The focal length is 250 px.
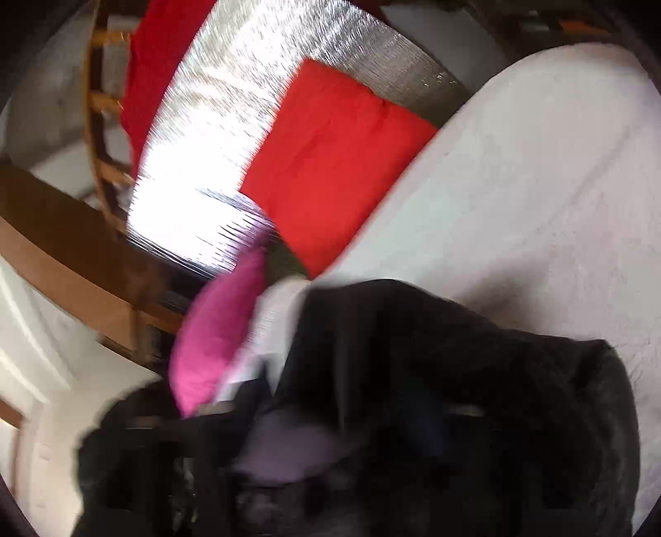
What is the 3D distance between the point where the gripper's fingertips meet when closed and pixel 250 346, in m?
0.37

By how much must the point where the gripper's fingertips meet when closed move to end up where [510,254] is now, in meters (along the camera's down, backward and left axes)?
(-0.061, -0.012, -0.117)

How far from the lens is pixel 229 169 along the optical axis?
2.040ft

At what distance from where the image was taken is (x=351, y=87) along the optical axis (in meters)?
0.40

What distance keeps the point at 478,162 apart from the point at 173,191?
0.80 metres

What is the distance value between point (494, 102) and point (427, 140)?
17.1 centimetres

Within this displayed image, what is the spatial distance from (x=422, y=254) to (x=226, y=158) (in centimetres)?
62.9

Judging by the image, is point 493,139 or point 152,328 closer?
point 493,139

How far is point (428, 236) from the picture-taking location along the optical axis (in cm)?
23.3

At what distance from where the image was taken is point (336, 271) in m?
0.40

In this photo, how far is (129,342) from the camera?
2.664ft

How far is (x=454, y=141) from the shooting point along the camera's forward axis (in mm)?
255

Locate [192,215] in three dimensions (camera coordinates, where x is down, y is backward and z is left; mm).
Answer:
(-242, -703, 458)

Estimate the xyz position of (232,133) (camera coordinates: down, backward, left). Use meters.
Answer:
(-0.423, -0.550, 0.275)

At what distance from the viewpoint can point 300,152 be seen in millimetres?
489

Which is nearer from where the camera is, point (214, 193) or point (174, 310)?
point (214, 193)

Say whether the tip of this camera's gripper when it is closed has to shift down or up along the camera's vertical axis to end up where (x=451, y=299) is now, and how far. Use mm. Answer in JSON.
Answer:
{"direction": "up", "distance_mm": 30}

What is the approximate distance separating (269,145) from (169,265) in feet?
2.00

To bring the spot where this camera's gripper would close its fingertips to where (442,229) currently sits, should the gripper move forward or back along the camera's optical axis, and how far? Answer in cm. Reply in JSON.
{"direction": "forward", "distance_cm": 8.8}

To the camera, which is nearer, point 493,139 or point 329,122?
point 493,139

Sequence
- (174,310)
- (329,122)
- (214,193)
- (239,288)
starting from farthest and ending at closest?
(174,310)
(214,193)
(239,288)
(329,122)

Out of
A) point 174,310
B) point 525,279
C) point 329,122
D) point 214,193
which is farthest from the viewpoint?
point 174,310

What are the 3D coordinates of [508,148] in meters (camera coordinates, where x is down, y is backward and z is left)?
(-0.133, -0.168, -0.162)

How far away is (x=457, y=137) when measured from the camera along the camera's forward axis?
0.25 meters

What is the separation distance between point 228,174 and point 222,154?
0.07 meters

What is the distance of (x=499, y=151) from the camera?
0.18 metres

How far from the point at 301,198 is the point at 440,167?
1.052 ft
